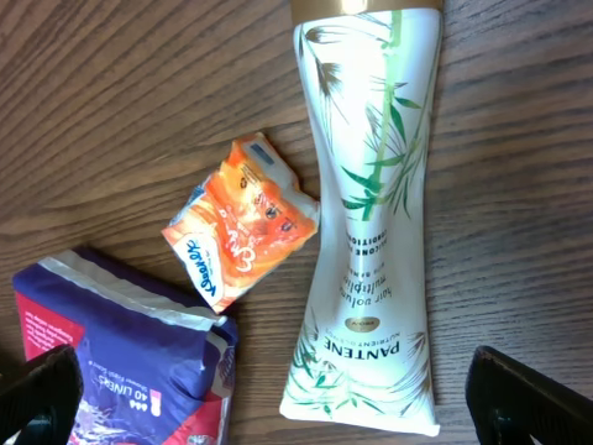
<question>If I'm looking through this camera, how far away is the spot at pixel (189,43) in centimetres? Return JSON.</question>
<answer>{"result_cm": 18.9}</answer>
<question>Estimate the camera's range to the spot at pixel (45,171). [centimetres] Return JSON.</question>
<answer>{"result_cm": 25.1}</answer>
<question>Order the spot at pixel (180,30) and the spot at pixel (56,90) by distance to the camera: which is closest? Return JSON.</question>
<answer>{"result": "spot at pixel (180,30)"}</answer>
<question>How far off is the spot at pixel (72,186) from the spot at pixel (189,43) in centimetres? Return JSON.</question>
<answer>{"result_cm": 12.5}</answer>
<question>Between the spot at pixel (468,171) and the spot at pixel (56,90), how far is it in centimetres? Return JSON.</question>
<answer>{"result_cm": 22.7}</answer>
